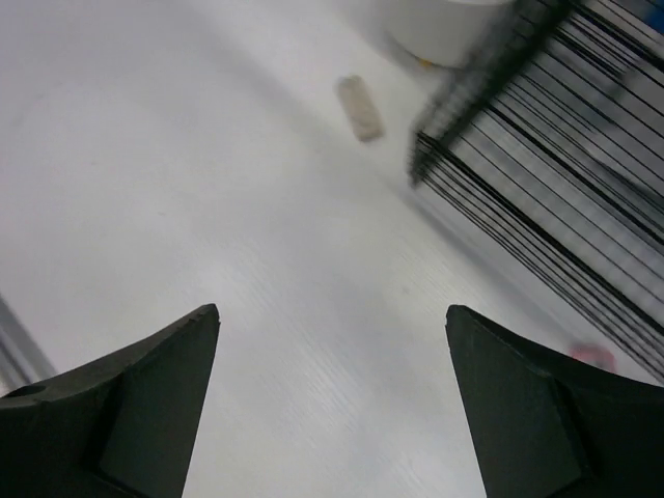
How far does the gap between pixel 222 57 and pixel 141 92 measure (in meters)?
0.08

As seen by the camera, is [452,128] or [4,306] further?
[4,306]

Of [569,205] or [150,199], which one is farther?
[150,199]

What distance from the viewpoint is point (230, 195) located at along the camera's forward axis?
0.35m

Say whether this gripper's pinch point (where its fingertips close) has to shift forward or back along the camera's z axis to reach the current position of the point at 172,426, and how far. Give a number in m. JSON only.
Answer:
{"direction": "back", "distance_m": 0.042}

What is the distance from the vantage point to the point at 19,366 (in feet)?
1.18

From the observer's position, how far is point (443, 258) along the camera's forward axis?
0.32 m

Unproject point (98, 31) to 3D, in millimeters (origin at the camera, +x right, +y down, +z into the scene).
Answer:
(-229, -211, 387)

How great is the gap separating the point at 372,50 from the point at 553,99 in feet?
0.49

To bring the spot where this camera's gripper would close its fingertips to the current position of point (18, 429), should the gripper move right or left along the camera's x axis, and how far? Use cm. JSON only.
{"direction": "left", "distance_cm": 4.2}

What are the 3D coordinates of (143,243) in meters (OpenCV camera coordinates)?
(-0.170, -0.008, 0.356)

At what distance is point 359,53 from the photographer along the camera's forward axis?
348 mm

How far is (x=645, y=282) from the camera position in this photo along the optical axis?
0.977ft

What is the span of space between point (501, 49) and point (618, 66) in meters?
0.09

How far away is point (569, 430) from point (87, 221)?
0.40 m

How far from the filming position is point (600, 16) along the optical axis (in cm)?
29.3

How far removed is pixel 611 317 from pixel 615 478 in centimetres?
28.5

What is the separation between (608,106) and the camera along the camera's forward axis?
1.005 feet

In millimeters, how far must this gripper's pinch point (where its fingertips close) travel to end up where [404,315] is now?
181

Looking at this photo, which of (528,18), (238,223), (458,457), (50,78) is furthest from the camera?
(50,78)

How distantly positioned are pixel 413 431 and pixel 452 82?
279mm

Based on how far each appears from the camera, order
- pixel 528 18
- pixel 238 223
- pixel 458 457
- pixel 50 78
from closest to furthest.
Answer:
pixel 528 18
pixel 458 457
pixel 238 223
pixel 50 78

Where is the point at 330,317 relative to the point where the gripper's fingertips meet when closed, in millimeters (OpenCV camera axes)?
(-3, 30, 178)

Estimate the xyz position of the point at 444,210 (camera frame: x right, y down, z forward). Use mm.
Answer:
(85, -33, 324)

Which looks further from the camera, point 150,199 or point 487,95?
point 150,199

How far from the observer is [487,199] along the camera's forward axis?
31.9 cm

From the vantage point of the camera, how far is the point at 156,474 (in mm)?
97
